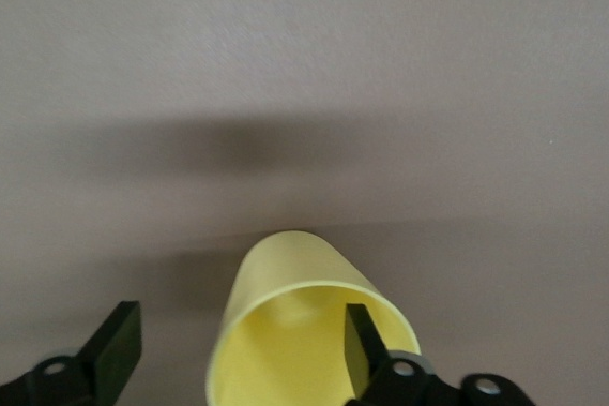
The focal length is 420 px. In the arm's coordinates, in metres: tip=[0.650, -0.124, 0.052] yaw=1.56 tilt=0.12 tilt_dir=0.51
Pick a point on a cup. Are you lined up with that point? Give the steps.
Cup: pixel (283, 315)
Spot straight below the gripper: (243, 276)
Gap right in the image ~ 0.020 m
Gap up in the image ~ -0.037 m
Image right, in the arm's axes = (cos(yaw), sin(yaw)) = (cos(1.56), sin(1.56)) = (0.011, 1.000)
Image up, in the arm's axes = (-sin(yaw), cos(yaw)) = (-1.000, 0.011)
Move = gap right * image right + gap up * image up = 0.020 * (0.011, 1.000) + (-0.037) * (-1.000, 0.011) = (0.037, 0.020) m
Goal = tip + move = (0.650, -0.124) + (0.037, 0.020) = (0.687, -0.104) m
Distance to move = sqrt(0.037**2 + 0.020**2) = 0.042 m
Lined up (within 0.02 m)? 0.042 >= 0.02, so no
